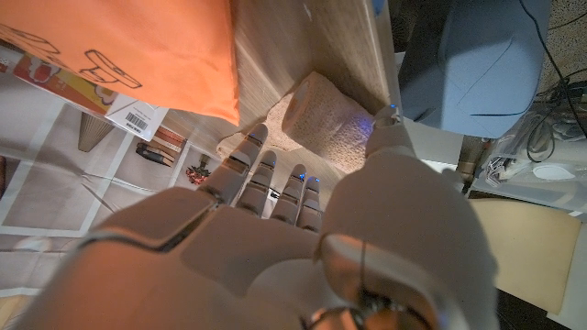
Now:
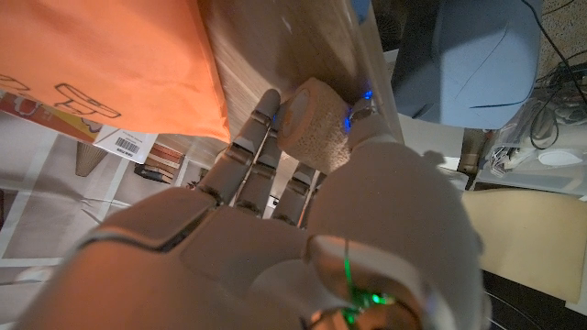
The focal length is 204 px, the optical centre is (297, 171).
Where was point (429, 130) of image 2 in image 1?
[429, 135]
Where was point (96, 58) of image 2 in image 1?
[129, 27]
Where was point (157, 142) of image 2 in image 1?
[162, 124]
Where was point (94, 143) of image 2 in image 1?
[105, 115]
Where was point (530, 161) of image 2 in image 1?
[525, 173]
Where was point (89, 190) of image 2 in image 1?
[90, 165]
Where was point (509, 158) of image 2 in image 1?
[505, 168]
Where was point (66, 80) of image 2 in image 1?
[97, 46]
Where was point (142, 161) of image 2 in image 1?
[149, 138]
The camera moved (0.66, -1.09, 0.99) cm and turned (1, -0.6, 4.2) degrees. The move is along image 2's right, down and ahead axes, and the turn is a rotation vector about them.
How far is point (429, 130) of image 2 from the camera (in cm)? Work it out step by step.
Same point in image 1: (429, 135)
Lens distortion: small
Without the rotation = (429, 135) rotated by (-1, 0.6, -4.2) degrees = (429, 129)
Parallax in y = 129 − 130 = -1 px, too small to triangulate
Depth by eye ≈ 141.0 cm
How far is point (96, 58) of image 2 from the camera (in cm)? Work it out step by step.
Same point in image 1: (129, 27)
Lens distortion: small, but non-square pixels can throw off triangulation
Depth by eye ≈ 10.4 cm
